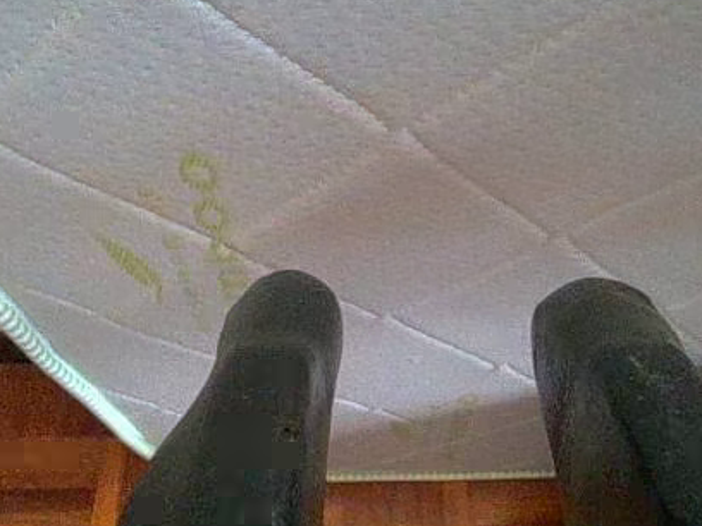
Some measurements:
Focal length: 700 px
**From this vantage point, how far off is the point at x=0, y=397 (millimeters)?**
753

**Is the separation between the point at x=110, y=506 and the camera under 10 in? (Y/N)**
N.

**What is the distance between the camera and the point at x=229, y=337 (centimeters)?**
8.4

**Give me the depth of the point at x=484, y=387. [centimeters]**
46.0

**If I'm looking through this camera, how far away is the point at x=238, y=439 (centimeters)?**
6.3

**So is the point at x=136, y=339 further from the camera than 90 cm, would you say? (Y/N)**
N.

